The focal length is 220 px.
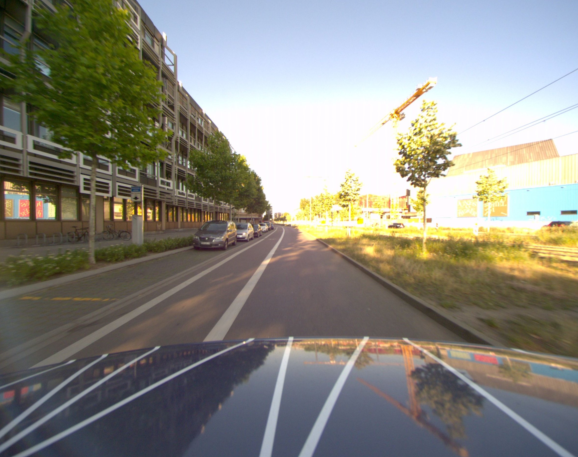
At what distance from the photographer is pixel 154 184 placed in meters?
21.7

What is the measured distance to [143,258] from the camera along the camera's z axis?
9602 millimetres

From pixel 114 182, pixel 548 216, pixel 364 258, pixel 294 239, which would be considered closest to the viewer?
pixel 364 258

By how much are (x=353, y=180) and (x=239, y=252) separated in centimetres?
1169

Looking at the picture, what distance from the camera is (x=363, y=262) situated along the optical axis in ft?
27.3

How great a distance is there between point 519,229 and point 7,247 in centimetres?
4745

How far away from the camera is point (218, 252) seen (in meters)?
12.5

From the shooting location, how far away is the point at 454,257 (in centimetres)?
785

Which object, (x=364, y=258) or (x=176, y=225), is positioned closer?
(x=364, y=258)

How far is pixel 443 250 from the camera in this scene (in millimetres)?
9148

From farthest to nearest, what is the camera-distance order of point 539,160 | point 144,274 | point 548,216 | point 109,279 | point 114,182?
point 539,160 → point 548,216 → point 114,182 → point 144,274 → point 109,279

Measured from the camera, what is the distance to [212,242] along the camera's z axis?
11887 mm

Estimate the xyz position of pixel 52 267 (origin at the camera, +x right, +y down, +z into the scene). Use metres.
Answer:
(-6.32, 1.03, 6.02)

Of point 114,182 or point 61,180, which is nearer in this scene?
point 61,180

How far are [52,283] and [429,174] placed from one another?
12.2 meters

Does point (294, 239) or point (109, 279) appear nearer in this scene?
point (109, 279)

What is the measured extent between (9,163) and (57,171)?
9.91 ft

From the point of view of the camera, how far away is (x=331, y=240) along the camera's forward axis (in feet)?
58.4

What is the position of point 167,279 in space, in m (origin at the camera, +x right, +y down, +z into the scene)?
(-3.66, 1.54, 6.78)

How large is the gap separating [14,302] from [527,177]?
289ft

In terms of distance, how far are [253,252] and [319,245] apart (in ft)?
15.6

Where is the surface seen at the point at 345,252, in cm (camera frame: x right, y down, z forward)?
(280, 117, 1095)

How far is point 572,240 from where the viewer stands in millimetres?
11551
